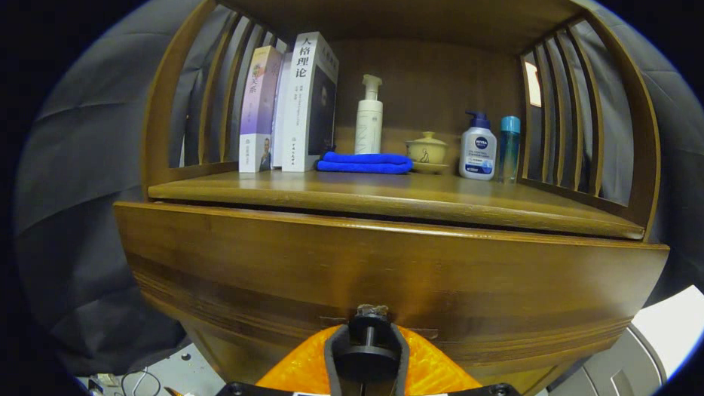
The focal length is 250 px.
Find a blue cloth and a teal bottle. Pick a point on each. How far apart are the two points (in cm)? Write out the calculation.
Blue cloth: pixel (365, 160), depth ≈ 33.0 cm
Teal bottle: pixel (509, 147), depth ≈ 35.7 cm
Offset in the image plane ≈ 25.2 cm
Depth offset = 35.7 − 33.0 = 2.7 cm
Straight-line distance = √(offset in the image plane² + depth offset²) = √(25.2² + 2.7²) = 25.3 cm
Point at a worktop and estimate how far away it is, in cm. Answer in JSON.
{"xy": [399, 200], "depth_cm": 15.9}
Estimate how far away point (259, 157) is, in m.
0.307
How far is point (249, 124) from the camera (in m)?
0.278
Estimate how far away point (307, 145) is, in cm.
30.9
